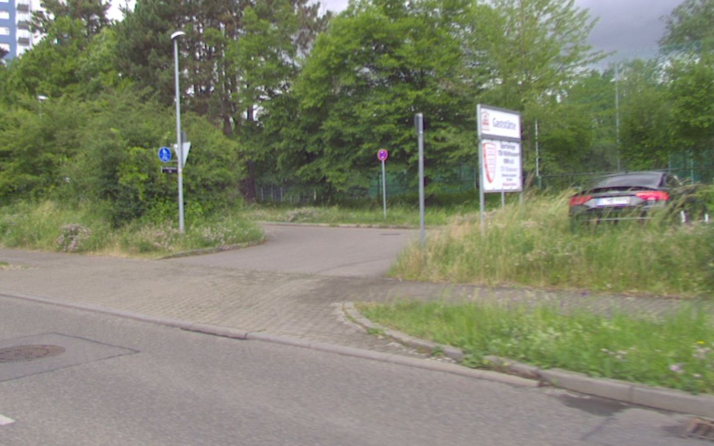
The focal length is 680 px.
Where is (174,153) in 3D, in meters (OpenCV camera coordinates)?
(-5.54, -2.04, 19.95)

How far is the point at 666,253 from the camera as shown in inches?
420

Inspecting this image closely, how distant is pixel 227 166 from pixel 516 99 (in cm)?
1209

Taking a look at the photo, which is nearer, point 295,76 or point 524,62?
point 524,62

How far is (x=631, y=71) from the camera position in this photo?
26523 mm

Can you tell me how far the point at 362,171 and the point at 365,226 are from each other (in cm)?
461

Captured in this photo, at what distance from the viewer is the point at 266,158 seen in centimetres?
3475

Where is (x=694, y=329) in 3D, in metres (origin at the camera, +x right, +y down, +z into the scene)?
(3.21, 1.00, 6.95)

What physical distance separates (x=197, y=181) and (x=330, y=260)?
6.04m

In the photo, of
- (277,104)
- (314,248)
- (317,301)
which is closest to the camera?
(317,301)

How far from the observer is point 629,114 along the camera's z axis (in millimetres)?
28050

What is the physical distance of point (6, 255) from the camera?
786 inches

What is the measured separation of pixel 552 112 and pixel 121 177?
15537mm

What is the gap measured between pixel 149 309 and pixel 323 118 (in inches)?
984

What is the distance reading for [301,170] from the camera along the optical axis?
32.3 metres

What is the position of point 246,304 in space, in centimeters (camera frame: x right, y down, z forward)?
(-169, 121, 1022)

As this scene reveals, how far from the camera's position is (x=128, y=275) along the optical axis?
14.3 metres

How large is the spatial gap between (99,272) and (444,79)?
16.9 metres

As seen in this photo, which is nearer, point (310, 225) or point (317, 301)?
point (317, 301)

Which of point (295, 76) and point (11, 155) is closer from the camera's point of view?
point (11, 155)

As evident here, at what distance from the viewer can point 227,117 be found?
115 ft

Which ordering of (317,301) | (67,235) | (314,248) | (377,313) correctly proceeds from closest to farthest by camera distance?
1. (377,313)
2. (317,301)
3. (314,248)
4. (67,235)

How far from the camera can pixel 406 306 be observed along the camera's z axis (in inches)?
358
